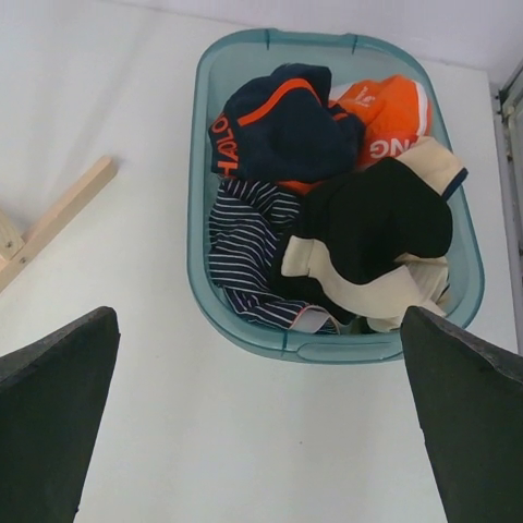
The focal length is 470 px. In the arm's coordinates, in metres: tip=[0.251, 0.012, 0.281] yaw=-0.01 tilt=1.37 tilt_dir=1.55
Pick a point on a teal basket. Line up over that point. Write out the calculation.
Teal basket: at (246, 53)
Spot straight below the gripper: (242, 431)
Offset right in the image ≈ -0.004 m
Offset up in the image ≈ 0.380 m
Image right, in the arm's axes = (cos(yaw), sin(yaw)) = (cos(-0.01), sin(-0.01)) = (1.000, -0.010)
Image up, in the arm's axes = (-sin(yaw), cos(yaw)) = (0.010, 1.000)
Move = offset right * image right + offset up * image up = -0.004 * (1.000, -0.010) + 0.380 * (0.010, 1.000) = (0.000, 0.380) m
Goal = tip + move = (0.251, 0.012) + (0.000, 0.380) = (0.251, 0.392) m
Length of the move = sqrt(0.000^2 + 0.380^2) = 0.380 m
Already lined up (within 0.02 m)? 0.380 >= 0.02, so no
